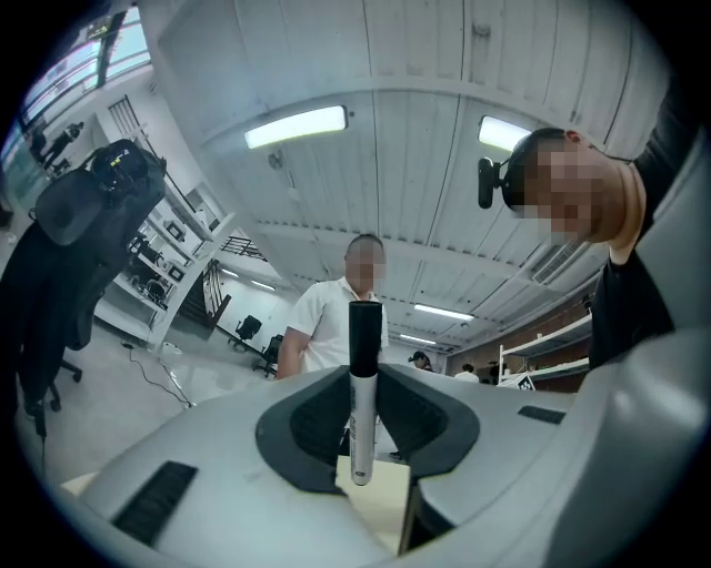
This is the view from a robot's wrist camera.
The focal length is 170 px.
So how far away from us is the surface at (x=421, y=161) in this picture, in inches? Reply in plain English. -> From the lens, the surface at (x=421, y=161) is about 53.6 inches away.
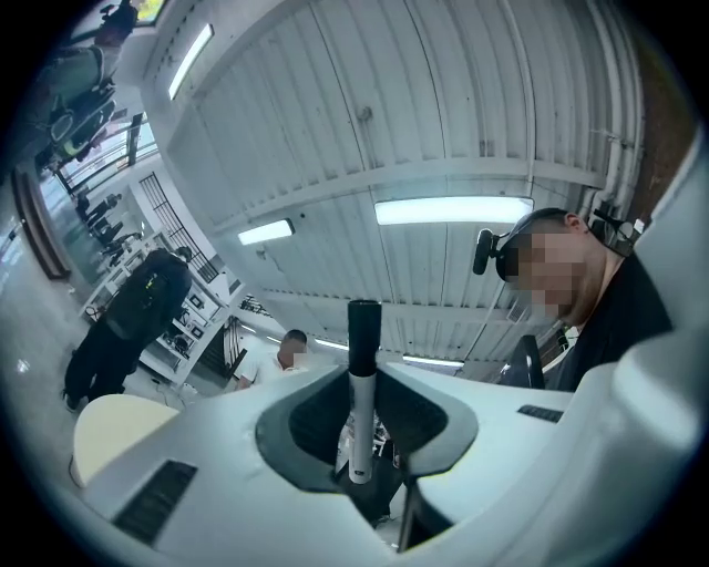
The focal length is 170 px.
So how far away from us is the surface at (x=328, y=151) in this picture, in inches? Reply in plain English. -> From the lens, the surface at (x=328, y=151) is about 52.1 inches away.
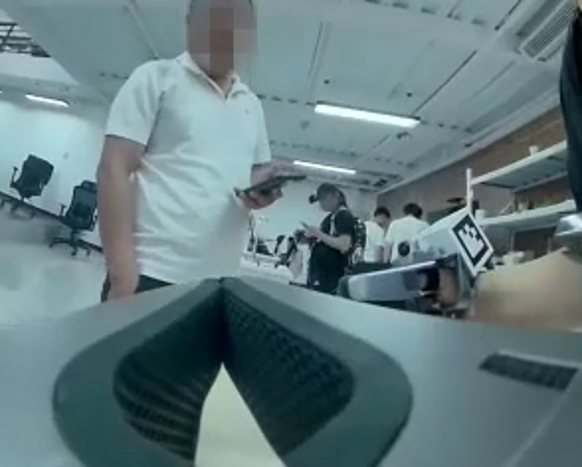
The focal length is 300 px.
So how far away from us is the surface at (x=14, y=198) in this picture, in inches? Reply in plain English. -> From the lens, the surface at (x=14, y=198) is about 159.0 inches away.
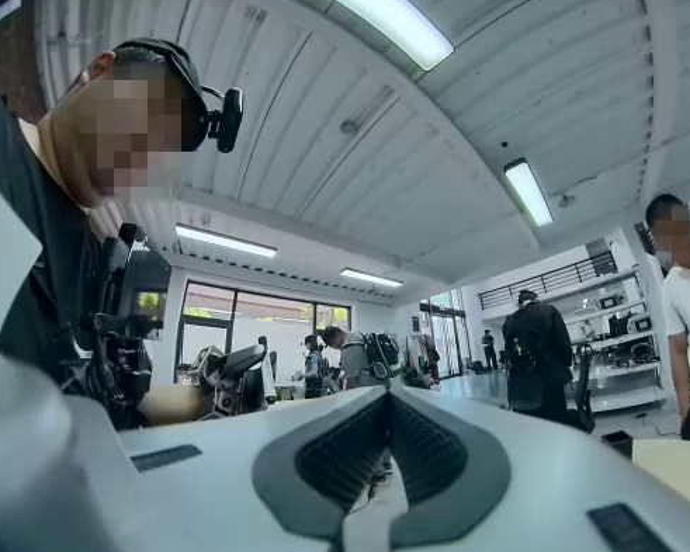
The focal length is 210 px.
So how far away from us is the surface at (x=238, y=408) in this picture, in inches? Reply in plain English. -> From the lens, the surface at (x=238, y=408) is about 12.7 inches away.
